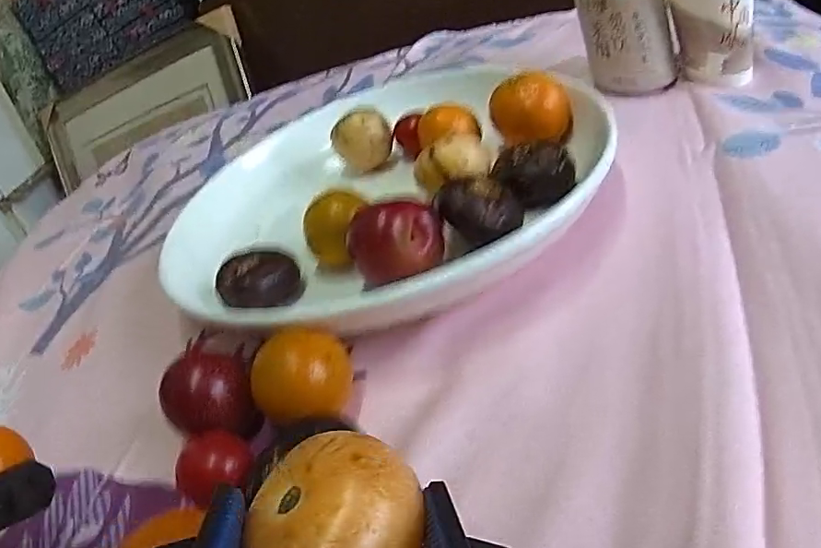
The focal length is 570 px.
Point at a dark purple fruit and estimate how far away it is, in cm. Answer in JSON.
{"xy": [265, 278], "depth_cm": 26.0}
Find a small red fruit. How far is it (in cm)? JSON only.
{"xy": [393, 240], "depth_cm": 22.1}
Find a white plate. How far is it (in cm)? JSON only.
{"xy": [255, 202], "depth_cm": 36.4}
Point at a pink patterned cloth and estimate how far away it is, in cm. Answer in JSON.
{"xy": [772, 402], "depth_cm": 13.9}
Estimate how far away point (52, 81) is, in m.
1.414
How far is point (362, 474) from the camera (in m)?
0.110
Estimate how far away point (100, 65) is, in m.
1.341
